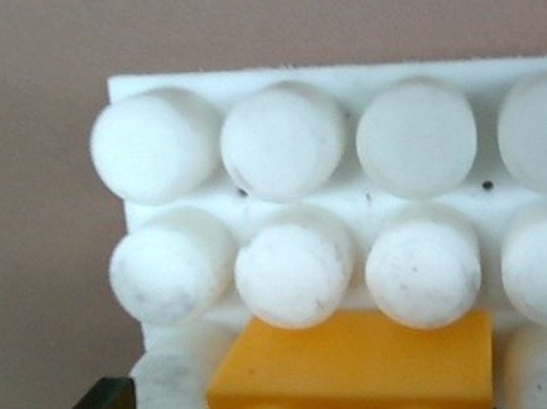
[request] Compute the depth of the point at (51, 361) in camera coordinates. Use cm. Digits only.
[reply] 22.6
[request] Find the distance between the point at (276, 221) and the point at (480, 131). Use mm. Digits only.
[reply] 55
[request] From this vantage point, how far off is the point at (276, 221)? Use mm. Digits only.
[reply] 176
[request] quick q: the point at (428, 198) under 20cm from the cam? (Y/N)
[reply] Y
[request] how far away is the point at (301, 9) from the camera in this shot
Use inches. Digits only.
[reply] 6.8
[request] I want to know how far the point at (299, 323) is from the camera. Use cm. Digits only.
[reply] 17.6
